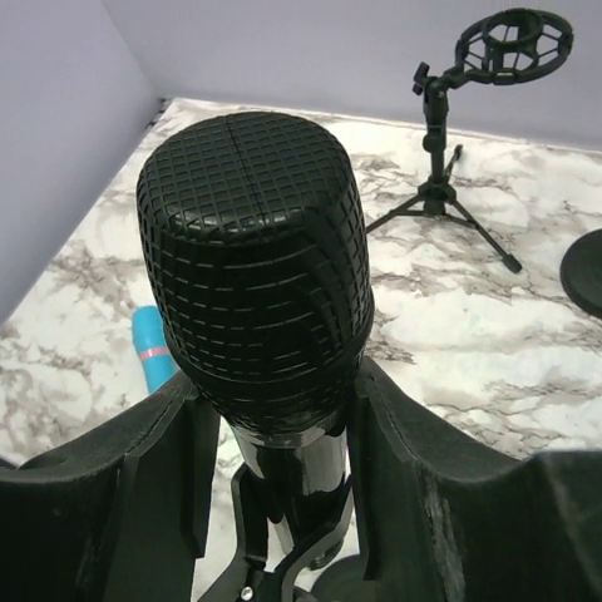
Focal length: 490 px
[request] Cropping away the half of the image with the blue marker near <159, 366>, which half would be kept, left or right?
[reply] right
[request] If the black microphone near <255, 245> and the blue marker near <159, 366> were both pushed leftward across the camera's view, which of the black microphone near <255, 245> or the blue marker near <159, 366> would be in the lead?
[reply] the blue marker
